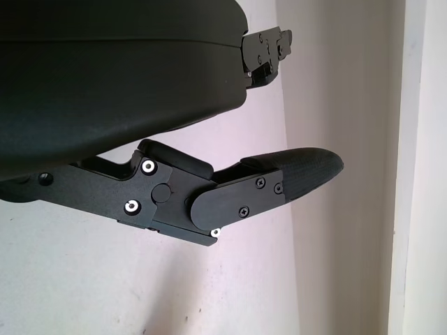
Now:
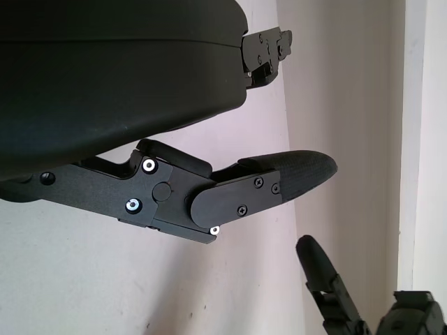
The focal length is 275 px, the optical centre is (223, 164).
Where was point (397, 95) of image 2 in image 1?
[394, 98]
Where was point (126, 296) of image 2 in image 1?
[122, 304]
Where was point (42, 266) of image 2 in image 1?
[41, 281]
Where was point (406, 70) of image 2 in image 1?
[404, 73]
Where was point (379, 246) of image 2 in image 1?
[374, 247]
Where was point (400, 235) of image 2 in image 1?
[394, 236]
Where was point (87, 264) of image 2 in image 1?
[85, 277]
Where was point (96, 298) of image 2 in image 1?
[93, 308]
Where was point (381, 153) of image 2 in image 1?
[378, 155]
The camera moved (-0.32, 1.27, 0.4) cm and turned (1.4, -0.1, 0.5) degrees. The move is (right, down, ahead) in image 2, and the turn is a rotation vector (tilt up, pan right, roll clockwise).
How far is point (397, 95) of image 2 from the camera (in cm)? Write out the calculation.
Match in image 1: (394, 98)
Lens distortion: small
With the camera's turn undone = (394, 98) rotated by (-1.4, 0.1, -0.5) degrees = (393, 104)
Shift in y = 104 - 95 = 9 px, too small to triangulate
Depth by eye ≈ 42.8 cm
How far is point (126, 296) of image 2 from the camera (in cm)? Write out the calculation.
Match in image 1: (122, 304)
Lens distortion: small
With the camera's turn undone = (122, 304) rotated by (-1.4, 0.1, -0.5) degrees = (123, 313)
Shift in y = 313 - 296 = 17 px
Pixels from centre = 313 - 164 = 149 px
Depth = (focal length × move down - pixels from centre × move ahead) / shift = (275 × 1.27 - 149 × 0.4) / 17 = (349.25 - 59.6) / 17 = 289.65 / 17 = 17.0 cm
